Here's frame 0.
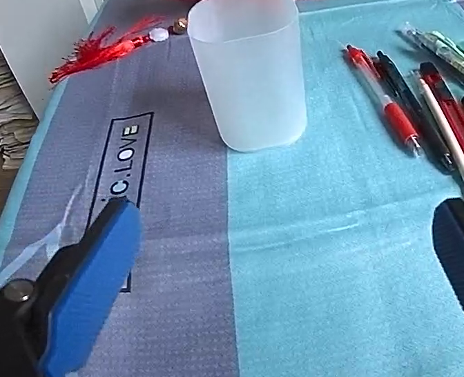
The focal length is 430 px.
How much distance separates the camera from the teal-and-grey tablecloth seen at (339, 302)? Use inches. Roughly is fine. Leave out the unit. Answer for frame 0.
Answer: 9
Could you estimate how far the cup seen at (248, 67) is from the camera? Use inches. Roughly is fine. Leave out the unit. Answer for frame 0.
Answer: 10
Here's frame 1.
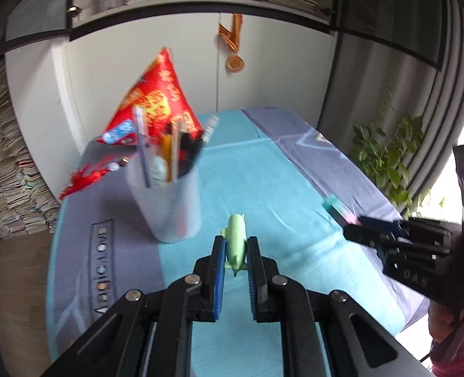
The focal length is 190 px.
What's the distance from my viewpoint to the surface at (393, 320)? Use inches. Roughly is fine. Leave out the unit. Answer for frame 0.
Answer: 8
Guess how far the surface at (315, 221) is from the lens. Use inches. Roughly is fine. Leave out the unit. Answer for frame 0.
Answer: 10
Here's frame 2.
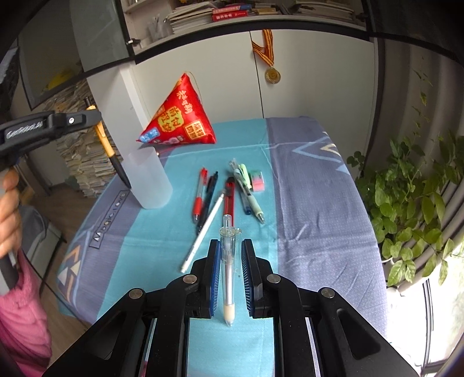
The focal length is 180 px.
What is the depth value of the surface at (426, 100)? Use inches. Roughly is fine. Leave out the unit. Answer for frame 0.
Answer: 12
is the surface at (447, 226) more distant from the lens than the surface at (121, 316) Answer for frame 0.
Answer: no
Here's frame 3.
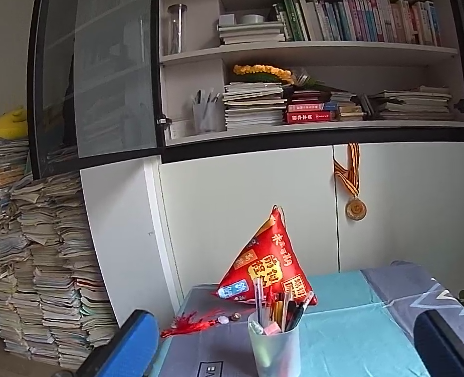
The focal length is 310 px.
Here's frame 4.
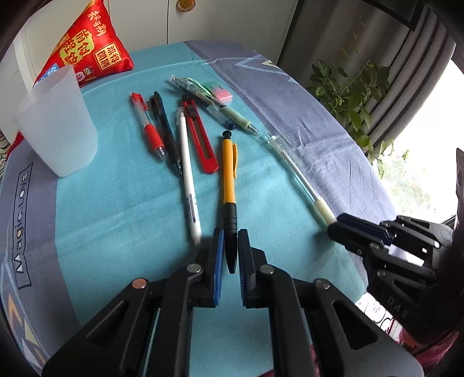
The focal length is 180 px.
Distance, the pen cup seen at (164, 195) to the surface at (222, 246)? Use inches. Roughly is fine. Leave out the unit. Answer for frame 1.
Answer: 3
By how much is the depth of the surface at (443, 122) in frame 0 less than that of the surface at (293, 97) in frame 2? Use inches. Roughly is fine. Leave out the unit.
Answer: 13
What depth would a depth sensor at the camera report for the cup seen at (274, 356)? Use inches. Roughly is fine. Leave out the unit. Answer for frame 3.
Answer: 15
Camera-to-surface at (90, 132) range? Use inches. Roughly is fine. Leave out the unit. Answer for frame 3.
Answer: 29
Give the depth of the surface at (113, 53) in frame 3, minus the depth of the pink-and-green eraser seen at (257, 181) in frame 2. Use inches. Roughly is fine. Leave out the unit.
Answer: 19
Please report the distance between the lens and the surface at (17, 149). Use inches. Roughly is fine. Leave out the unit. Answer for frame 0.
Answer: 44
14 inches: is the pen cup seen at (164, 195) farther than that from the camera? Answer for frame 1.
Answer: no
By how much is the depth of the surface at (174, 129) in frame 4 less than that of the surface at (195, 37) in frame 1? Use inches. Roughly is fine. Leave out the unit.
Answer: 12
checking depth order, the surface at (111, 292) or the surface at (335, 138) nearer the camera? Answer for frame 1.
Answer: surface at (111, 292)
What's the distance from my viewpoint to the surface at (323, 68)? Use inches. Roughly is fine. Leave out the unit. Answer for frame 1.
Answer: 27
